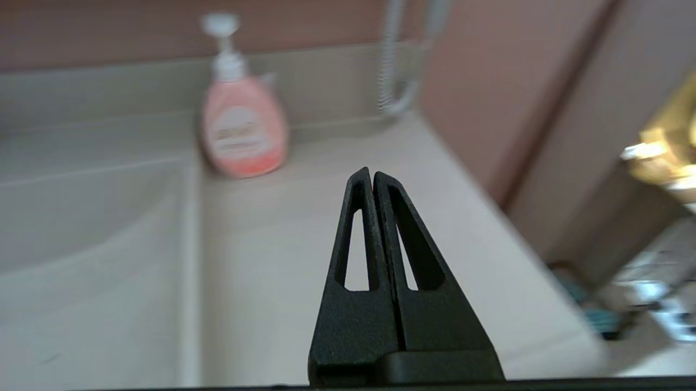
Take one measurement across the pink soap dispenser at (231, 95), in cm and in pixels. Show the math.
Real size ≈ 8.3 cm
Edge pixels: (206, 95), (275, 95)
Size in the image = 275 - 206 = 69 px
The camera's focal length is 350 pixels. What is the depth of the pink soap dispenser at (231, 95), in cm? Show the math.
Distance from the camera = focal length × real size / size in the image = 350 × 8.3 / 69 = 42.1 cm
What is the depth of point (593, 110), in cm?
72.5
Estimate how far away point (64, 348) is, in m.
0.377
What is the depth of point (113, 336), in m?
0.378
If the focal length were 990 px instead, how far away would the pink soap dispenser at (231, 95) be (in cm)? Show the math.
Distance from the camera = focal length × real size / size in the image = 990 × 8.3 / 69 = 119.1 cm
